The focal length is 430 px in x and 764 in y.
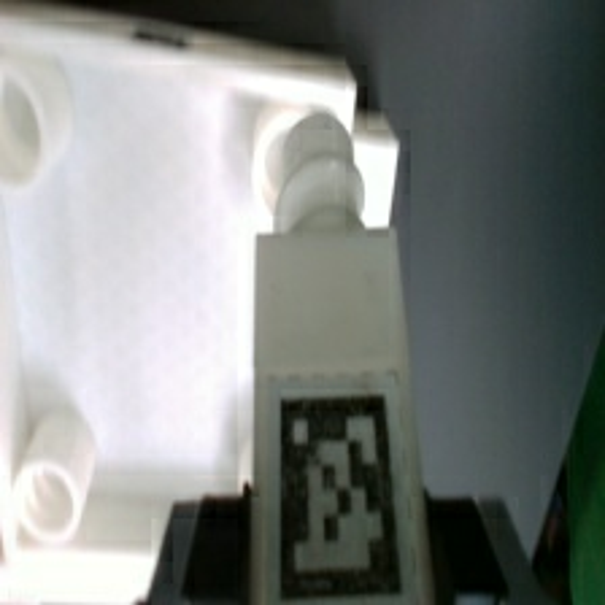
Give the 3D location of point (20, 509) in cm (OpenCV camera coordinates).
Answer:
(-15.5, 6.4, 23.0)

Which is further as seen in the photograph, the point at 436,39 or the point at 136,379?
the point at 136,379

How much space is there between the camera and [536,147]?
22.3 centimetres

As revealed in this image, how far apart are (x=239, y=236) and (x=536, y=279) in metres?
0.167

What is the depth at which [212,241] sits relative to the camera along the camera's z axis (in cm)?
21.7

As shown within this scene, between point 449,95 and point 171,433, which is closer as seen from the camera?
point 449,95

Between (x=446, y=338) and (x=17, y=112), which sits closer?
(x=17, y=112)

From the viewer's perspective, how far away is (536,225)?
9.24 inches

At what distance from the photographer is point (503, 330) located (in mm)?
251

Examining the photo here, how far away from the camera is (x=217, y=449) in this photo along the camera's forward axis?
9.87 inches

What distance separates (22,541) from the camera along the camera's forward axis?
0.761ft

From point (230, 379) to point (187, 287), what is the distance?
0.039m

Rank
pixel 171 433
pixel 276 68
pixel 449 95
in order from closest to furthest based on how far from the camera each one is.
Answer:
pixel 276 68 → pixel 449 95 → pixel 171 433

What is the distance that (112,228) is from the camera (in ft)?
0.692

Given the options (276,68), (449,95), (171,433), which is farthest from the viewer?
(171,433)

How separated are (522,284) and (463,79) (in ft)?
0.263

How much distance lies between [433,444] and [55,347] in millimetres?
219

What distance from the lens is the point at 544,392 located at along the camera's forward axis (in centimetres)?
26.5

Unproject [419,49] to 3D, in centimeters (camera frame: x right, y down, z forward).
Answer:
(5.4, -6.7, 20.5)

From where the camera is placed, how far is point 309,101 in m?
0.185

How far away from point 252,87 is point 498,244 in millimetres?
144

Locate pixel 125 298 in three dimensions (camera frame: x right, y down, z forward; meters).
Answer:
(-0.094, 0.000, 0.221)

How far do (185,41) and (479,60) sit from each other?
139 millimetres
